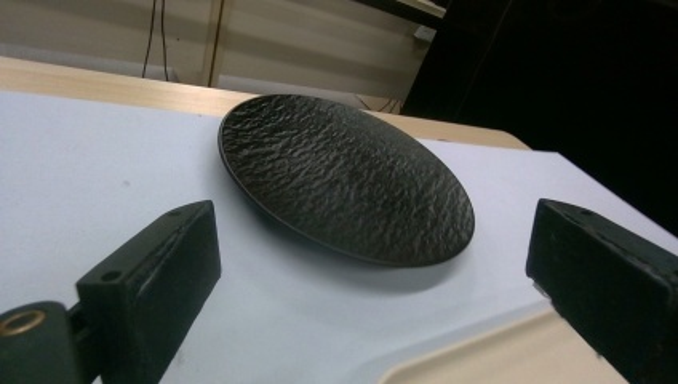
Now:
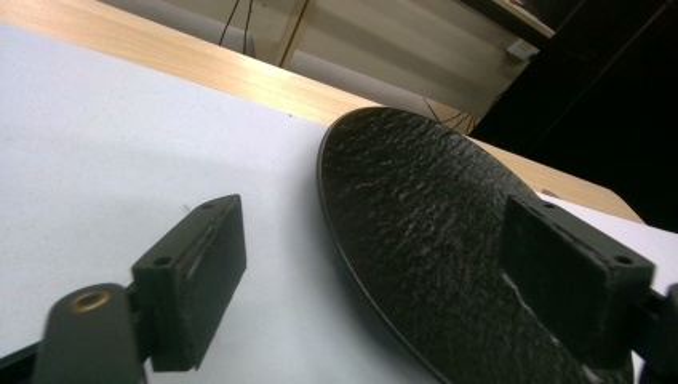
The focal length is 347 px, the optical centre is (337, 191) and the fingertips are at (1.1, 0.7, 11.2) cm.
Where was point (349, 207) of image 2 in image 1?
[248, 162]
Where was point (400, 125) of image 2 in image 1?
[290, 106]
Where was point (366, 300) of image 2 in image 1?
[275, 219]
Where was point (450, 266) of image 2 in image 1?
[337, 192]
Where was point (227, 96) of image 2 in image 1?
[142, 109]
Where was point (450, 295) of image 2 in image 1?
[335, 207]
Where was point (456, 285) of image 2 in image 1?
[341, 202]
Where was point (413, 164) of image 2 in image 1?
[305, 131]
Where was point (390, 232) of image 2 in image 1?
[286, 176]
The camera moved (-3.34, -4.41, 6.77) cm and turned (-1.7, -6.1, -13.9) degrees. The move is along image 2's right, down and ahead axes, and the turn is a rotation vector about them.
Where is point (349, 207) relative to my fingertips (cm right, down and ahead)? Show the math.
In image 1: (248, 162)
Lens distortion: small
With the camera's turn undone = (248, 162) rotated by (1.7, 6.1, 13.9) degrees = (296, 137)
Parallax in y = 137 - 207 = -70 px
Pixels from centre = 137 - 191 = -54 px
Depth = (focal length * move down - pixels from centre * move ahead) / parallax = (347 * (-4.41) - (-54) * 6.77) / (-70) = (-1530.27 - (-365.58)) / (-70) = -1164.69 / (-70) = 16.6 cm
Right of the camera = (x - centre x) * depth / focal length = (349 - 337) * 16.6 / 347 = 0.6 cm
Down from the camera = (y - centre y) * depth / focal length = (207 - 191) * 16.6 / 347 = 0.8 cm
Offset = (right, down, depth) - fingertips = (0.6, 0.8, 16.6) - (1.1, 0.7, 11.2) = (-0.5, 0.1, 5.4) cm
Between the fingers? no
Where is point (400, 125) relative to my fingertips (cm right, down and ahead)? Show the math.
In image 1: (290, 106)
Lens distortion: small
With the camera's turn undone = (290, 106) rotated by (1.7, 6.1, 13.9) degrees = (350, 91)
Parallax in x = 350 - 400 = -50 px
Pixels from centre = 350 - 337 = 13 px
Depth = (focal length * move right - pixels from centre * move ahead) / parallax = (347 * (-3.34) - 13 * 6.77) / (-50) = (-1158.98 - 88.01) / (-50) = -1246.99 / (-50) = 24.9 cm
Right of the camera = (x - centre x) * depth / focal length = (400 - 337) * 24.9 / 347 = 4.5 cm
Down from the camera = (y - centre y) * depth / focal length = (125 - 191) * 24.9 / 347 = -4.7 cm
Offset = (right, down, depth) - fingertips = (4.5, -4.7, 24.9) - (1.1, 0.7, 11.2) = (3.4, -5.4, 13.7) cm
Between the fingers? no
